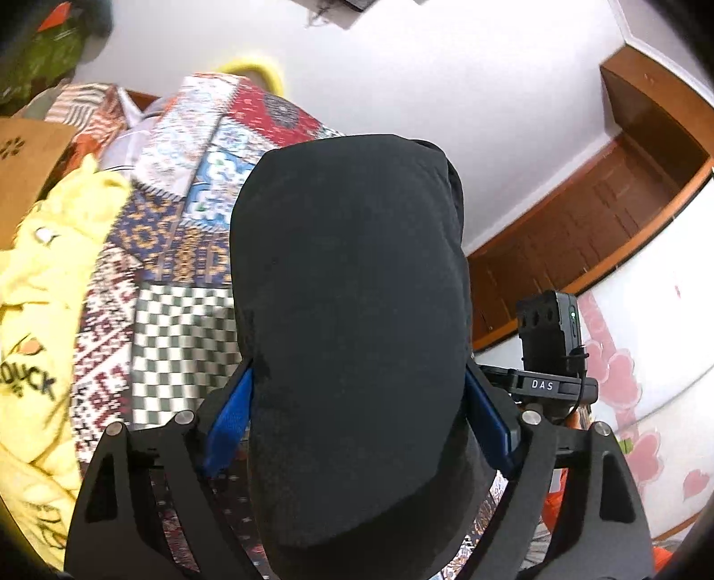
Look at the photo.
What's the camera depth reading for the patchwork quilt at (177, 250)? about 32cm
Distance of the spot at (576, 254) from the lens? about 149cm
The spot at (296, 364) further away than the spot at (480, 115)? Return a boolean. false
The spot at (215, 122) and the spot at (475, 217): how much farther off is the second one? about 169cm
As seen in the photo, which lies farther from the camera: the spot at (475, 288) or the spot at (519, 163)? the spot at (475, 288)
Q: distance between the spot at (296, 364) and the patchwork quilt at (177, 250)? about 34cm
